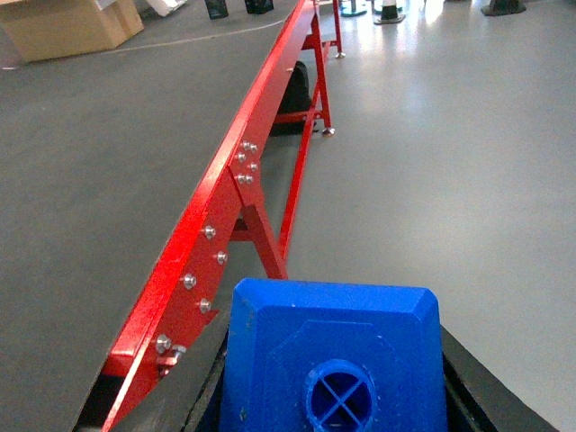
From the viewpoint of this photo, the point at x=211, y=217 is 54.1 cm away.
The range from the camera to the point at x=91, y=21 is 137.2 cm.
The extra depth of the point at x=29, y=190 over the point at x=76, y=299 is 24.3 cm.
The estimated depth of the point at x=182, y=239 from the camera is 48.4 cm.
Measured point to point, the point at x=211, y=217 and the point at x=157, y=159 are 23.0 cm apart.
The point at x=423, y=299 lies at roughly 7.1 cm from the camera.
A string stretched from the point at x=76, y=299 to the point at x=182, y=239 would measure 14.5 cm.
